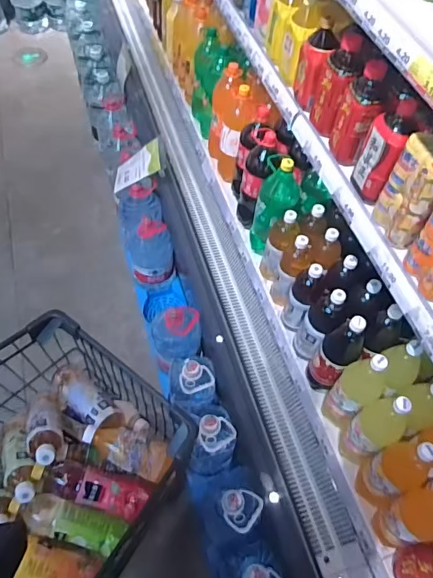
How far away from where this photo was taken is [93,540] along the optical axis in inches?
29.59

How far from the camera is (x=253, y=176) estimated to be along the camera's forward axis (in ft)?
4.187

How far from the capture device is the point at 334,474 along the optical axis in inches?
42.12

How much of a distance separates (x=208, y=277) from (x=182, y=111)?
68.7 cm

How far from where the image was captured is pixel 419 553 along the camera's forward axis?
0.866 metres

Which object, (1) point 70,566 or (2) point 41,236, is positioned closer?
(1) point 70,566

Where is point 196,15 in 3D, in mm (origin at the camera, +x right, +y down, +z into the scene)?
(-67, -919, 1549)

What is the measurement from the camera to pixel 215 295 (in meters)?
1.470

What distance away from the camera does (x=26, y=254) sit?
1808 mm

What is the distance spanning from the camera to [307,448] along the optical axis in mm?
1125

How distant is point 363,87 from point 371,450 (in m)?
0.715

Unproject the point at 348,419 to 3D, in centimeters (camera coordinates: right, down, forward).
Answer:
(29.3, 29.1, 102.6)

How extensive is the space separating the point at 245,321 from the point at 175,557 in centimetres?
66.5

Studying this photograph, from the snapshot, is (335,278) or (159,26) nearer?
(335,278)

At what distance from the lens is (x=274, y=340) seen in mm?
1254

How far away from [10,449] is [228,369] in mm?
678

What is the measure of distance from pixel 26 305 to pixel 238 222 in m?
0.871

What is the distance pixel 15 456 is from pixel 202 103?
1254mm

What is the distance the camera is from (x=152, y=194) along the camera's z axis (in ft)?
5.338

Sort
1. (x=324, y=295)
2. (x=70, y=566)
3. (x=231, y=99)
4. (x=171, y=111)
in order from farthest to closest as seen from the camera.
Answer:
(x=171, y=111) → (x=231, y=99) → (x=324, y=295) → (x=70, y=566)

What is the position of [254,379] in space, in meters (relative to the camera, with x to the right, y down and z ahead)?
(0.105, 0.250, 1.271)

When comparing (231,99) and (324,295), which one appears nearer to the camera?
(324,295)

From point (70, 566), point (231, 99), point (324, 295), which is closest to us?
point (70, 566)
